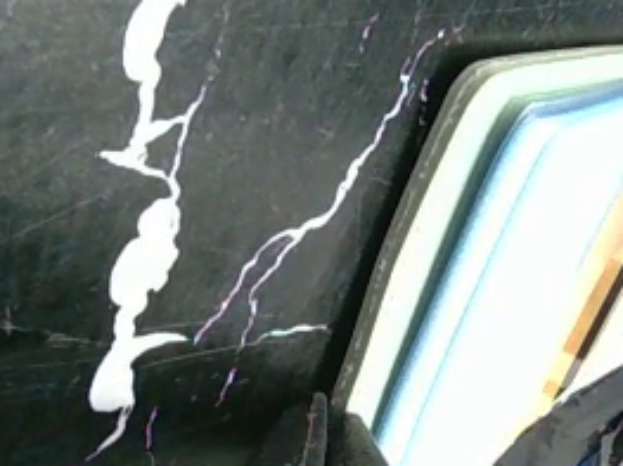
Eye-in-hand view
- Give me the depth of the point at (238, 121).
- ~10 centimeters
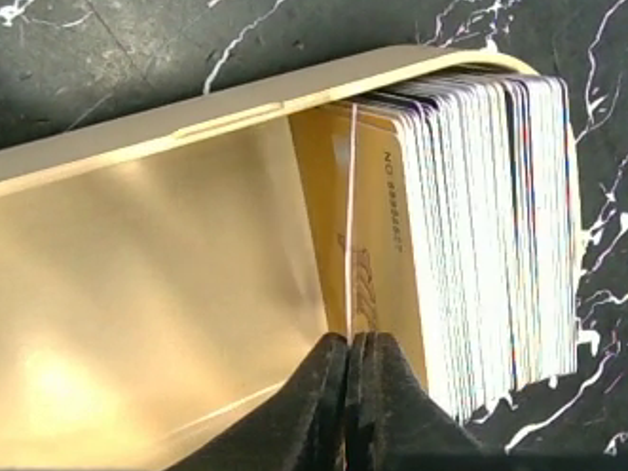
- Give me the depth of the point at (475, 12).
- ~23 centimeters
